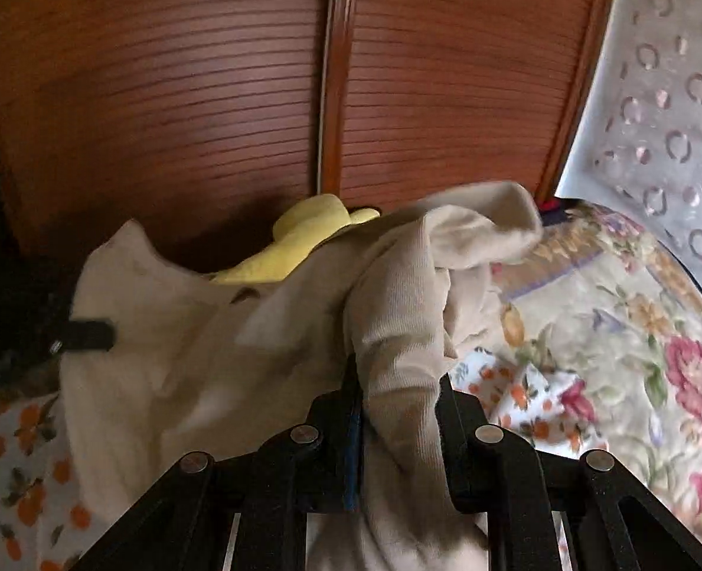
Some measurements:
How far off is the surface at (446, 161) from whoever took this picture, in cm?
Somewhere near 79 centimetres.
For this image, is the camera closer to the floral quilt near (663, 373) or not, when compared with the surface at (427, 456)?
No.
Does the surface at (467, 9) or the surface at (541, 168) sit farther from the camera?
It's the surface at (541, 168).
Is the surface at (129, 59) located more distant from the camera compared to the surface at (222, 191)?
No.
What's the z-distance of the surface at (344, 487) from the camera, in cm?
It's 7 centimetres away.
